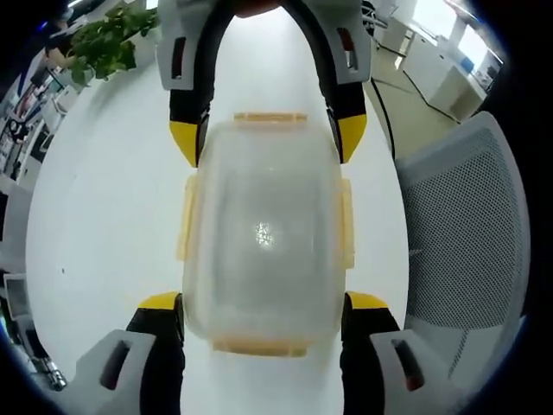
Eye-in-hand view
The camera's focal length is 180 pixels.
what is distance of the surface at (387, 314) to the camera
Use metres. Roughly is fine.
Looks like 0.07 m.

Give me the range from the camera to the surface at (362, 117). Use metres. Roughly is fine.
The surface at (362, 117) sits about 0.10 m away.

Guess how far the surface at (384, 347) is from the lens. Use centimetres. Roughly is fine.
Estimated at 5 cm.

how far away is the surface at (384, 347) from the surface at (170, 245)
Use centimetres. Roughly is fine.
Approximately 21 cm.

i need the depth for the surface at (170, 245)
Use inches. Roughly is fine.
Estimated at 7 in.

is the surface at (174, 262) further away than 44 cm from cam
Nope.

